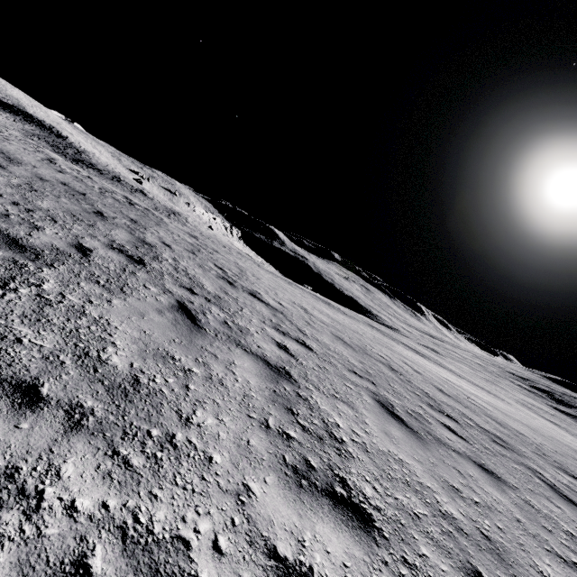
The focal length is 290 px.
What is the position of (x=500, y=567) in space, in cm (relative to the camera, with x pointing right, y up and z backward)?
(210, -277, -286)

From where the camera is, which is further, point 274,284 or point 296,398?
point 274,284

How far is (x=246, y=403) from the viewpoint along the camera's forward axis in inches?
130

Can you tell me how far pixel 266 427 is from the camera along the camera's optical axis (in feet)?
10.1

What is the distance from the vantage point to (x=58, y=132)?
2965 inches

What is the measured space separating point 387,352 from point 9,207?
12.4 meters

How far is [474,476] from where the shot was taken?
457 centimetres

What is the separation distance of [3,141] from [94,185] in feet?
10.4

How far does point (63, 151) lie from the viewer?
207 ft

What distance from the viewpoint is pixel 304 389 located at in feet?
14.5

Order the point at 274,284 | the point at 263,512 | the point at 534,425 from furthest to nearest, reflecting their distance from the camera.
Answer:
the point at 534,425 → the point at 274,284 → the point at 263,512

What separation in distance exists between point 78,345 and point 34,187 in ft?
24.1

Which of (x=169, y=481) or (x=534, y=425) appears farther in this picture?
(x=534, y=425)

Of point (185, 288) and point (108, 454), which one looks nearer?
point (108, 454)

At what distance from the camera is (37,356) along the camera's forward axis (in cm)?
242

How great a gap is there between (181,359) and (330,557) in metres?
2.39

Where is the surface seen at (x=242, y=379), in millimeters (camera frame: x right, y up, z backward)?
(-595, -1184, -3771)

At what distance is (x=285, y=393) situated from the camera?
13.1 ft

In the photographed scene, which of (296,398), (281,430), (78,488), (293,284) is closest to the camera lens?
(78,488)

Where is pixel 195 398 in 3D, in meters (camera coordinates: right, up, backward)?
(-0.95, -1.12, -2.93)

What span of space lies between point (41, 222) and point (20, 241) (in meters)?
1.45

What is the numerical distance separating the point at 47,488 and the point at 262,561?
4.32 ft

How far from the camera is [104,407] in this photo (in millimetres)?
2279
